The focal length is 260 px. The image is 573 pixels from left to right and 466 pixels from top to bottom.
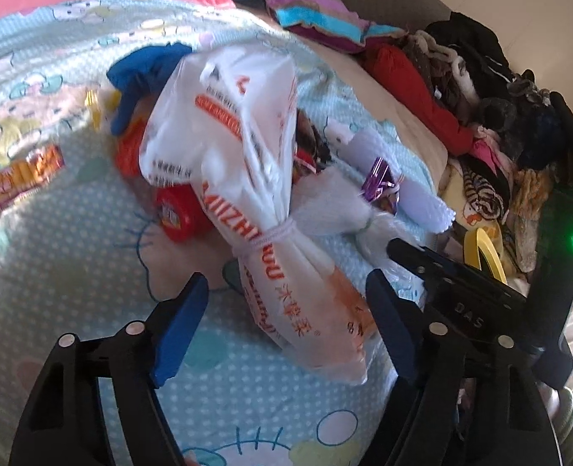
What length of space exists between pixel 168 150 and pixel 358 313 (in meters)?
0.106

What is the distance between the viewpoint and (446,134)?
751 millimetres

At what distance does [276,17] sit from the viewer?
48.5 cm

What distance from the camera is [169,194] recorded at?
0.400ft

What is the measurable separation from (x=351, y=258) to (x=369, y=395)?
10.8 centimetres

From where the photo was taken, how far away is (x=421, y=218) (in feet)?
0.868

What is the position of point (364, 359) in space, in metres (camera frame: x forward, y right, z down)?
(0.092, 0.031, 0.052)

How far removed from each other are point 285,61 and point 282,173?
0.189 ft

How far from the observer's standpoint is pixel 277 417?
112 millimetres

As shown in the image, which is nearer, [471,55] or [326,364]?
[326,364]

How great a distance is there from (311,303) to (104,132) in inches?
6.74

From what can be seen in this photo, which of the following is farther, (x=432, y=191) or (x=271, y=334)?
(x=432, y=191)

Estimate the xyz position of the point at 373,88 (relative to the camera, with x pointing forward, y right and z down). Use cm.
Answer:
(61.6, 24.7, -40.2)

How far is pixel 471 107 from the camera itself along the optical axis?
74.5 cm

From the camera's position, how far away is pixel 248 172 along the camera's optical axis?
95 millimetres

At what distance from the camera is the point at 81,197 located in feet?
0.370

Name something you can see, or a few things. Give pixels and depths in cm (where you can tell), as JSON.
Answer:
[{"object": "white printed bag", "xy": [242, 164], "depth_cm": 9.4}, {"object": "blanket", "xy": [53, 240]}]

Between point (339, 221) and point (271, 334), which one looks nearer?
point (271, 334)
